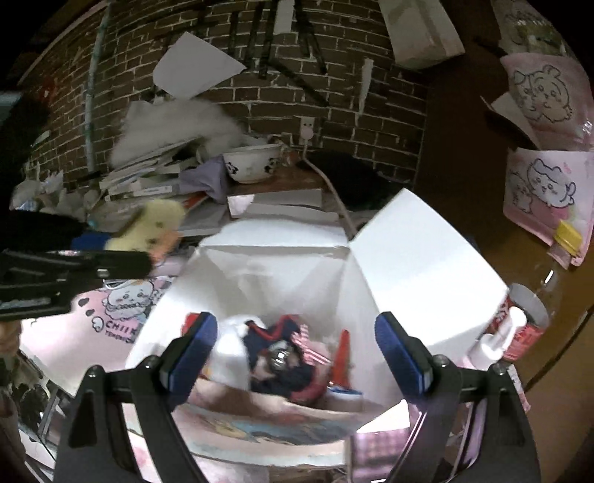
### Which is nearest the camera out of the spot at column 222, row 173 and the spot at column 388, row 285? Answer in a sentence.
Pretty sure it's the spot at column 388, row 285.

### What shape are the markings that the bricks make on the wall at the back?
The bricks make rows of rectangles with pale lines between them.

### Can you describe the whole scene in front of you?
An open white container with several small items inside sits in front of my gripper, on a cluttered surface. Behind it are piles of papers and a bowl against a dark brick wall. Pink items with cartoon characters hang at the right, near a bottle with a yellow cap.

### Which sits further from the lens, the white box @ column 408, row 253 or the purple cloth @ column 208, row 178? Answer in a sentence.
That would be the purple cloth.

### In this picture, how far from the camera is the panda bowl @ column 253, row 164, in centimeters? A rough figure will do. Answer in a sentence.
It's 36 centimetres away.

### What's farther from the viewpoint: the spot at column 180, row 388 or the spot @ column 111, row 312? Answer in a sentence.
The spot @ column 111, row 312 is further.

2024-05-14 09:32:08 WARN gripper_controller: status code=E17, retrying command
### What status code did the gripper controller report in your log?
The gripper controller reported status code E17.

